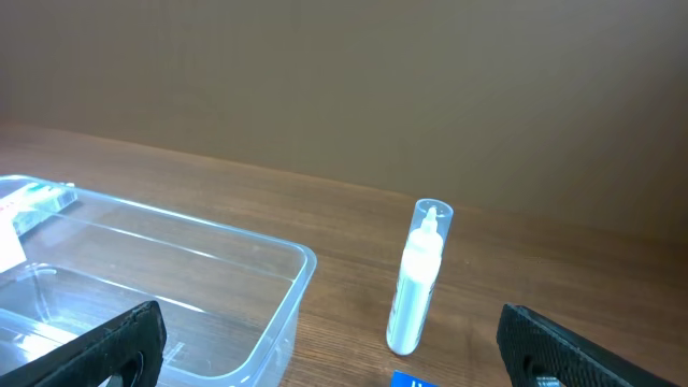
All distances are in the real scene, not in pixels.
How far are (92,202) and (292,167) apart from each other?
31.3 cm

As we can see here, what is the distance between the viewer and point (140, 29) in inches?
23.65

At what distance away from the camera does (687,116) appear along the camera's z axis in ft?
1.54

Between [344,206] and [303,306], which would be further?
[344,206]

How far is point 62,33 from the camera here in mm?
639

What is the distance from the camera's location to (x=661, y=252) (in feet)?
1.73

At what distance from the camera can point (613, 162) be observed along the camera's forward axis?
517mm

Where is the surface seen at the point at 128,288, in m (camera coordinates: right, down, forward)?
(-0.211, 0.096, 0.344)

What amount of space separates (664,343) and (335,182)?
474 millimetres

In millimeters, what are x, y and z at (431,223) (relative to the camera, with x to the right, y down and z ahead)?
(70, 24, 270)

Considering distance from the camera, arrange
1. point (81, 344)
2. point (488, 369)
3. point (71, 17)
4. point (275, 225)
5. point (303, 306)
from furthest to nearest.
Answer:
point (71, 17) > point (275, 225) > point (303, 306) > point (488, 369) > point (81, 344)

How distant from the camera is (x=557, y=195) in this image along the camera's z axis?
0.56m

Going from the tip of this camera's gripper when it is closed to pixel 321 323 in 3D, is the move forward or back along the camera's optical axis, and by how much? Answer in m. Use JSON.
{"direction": "forward", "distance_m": 0.238}

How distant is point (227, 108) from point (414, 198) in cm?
37.0

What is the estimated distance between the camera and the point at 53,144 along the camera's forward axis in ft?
2.13

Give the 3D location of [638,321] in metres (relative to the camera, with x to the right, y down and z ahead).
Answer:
(0.330, 0.144, 0.383)

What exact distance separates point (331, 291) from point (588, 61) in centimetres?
45.7

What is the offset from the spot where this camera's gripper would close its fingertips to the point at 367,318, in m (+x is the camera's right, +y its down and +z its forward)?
(0.026, 0.090, 0.249)

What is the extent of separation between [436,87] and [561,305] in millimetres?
335

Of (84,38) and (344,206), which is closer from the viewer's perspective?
(344,206)

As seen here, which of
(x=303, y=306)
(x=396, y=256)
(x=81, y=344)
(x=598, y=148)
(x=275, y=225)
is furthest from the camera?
(x=598, y=148)

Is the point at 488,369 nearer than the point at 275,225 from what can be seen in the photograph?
Yes

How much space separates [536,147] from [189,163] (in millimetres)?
586

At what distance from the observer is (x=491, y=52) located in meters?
0.49

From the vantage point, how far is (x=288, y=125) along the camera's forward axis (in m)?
0.61

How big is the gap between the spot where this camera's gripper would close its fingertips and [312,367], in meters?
0.22

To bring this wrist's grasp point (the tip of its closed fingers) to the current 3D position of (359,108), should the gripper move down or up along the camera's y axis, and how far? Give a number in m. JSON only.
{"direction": "up", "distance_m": 0.172}
